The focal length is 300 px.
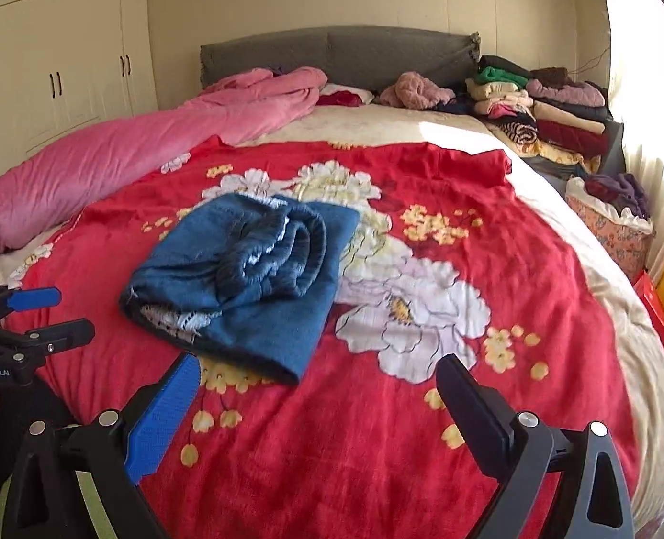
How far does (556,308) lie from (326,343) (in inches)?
9.26

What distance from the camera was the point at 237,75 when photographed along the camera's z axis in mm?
1178

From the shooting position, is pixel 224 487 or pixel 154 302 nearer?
pixel 224 487

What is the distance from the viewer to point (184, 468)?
145 millimetres

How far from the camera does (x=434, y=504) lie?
127 millimetres

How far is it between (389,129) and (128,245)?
2.969 ft

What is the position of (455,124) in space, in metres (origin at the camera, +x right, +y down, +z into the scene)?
(0.575, -0.665, 1.149)

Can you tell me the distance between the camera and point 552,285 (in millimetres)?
252

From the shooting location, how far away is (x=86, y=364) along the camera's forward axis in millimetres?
199

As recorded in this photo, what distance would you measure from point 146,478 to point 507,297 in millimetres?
352

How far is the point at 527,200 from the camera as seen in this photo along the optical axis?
1.537 ft

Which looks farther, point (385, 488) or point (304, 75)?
point (304, 75)

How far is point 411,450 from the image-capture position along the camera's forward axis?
6.10 inches

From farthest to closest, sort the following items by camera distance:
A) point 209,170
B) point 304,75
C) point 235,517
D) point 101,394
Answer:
point 304,75
point 209,170
point 101,394
point 235,517

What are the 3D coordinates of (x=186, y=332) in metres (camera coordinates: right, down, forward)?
(-0.116, 0.050, 0.211)

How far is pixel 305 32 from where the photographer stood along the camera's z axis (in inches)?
65.05

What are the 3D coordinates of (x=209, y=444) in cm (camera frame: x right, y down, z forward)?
(-8.1, 11.8, 16.0)

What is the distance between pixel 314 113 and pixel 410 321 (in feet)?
4.365

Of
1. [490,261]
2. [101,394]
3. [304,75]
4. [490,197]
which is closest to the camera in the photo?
[101,394]

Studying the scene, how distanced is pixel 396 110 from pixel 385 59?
640mm

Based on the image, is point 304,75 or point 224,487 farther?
point 304,75

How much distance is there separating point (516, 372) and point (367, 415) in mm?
125

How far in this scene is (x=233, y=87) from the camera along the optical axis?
45.88 inches
